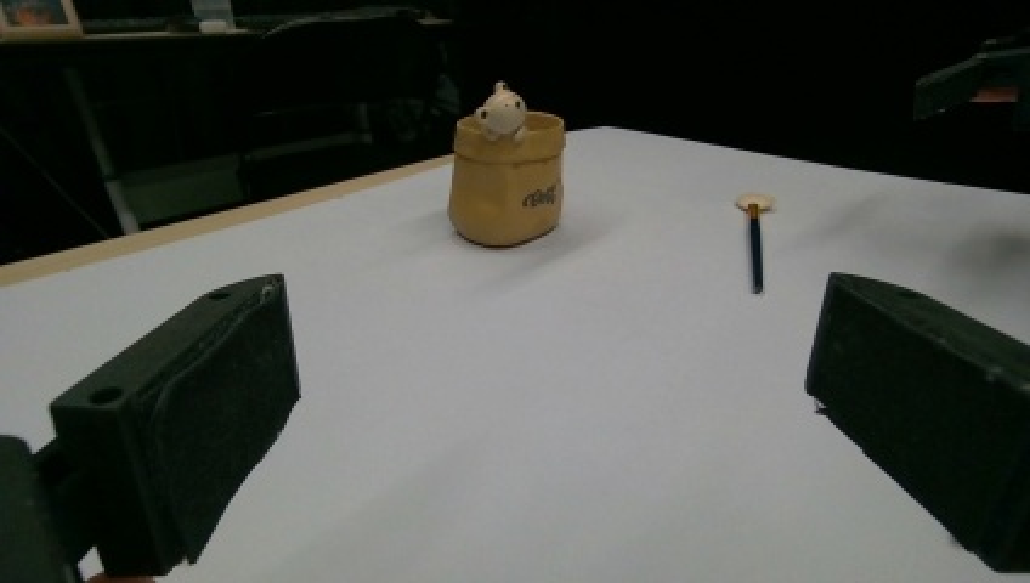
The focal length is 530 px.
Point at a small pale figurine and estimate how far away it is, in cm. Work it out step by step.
Location: (501, 112)
Edges: (487, 137), (520, 98)
Size in the image = √((520 − 487)² + (137 − 98)²) = 51 px
Physical size ≈ 3.1 cm
Depth = focal length × physical size ÷ size in the image = 530 × 3.1 ÷ 51 = 32.2 cm
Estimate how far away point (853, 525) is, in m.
0.175
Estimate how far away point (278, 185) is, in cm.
117.1
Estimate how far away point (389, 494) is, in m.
0.186
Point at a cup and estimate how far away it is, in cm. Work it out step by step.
Location: (506, 178)
Edges: (503, 247), (508, 140)
Size in the image = √((508 − 503)² + (247 − 140)²) = 107 px
Physical size ≈ 7.1 cm
Depth = focal length × physical size ÷ size in the image = 530 × 7.1 ÷ 107 = 35.2 cm
